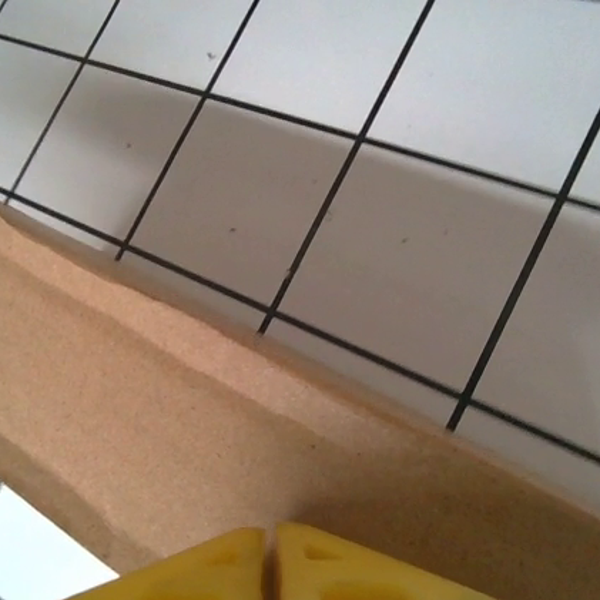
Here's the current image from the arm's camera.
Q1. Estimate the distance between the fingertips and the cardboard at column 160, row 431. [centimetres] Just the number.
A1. 3.7

